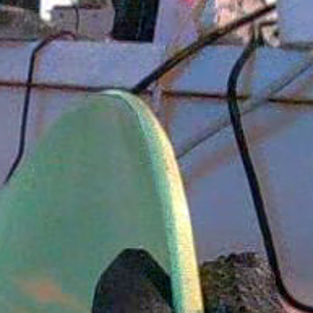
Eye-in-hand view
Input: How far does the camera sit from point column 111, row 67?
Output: Point column 111, row 67 sits about 53.5 cm away.
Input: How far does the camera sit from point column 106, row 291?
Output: Point column 106, row 291 sits about 8.2 cm away.
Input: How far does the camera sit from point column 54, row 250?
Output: Point column 54, row 250 sits about 19.8 cm away.
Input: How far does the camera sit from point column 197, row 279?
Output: Point column 197, row 279 sits about 8.2 cm away.
